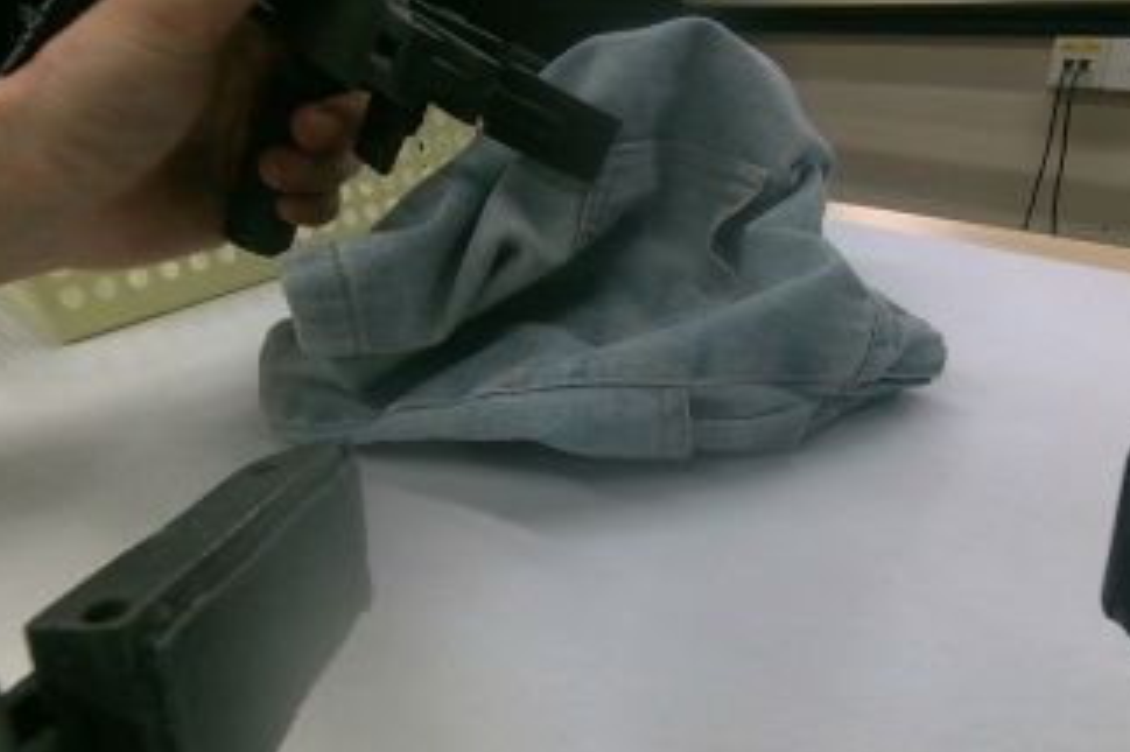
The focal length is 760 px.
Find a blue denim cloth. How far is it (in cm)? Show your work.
Position in the image: (624, 316)
Endpoints: (364, 443), (830, 167)
Size in the image = sqrt((830 - 364)^2 + (443 - 167)^2) = 542 px
True size ≈ 18.9 cm
Depth = focal length * true size / size in the image = 760 * 18.9 / 542 = 26.5 cm
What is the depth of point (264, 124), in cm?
25.4
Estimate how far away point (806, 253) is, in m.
0.248
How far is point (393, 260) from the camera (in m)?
0.248
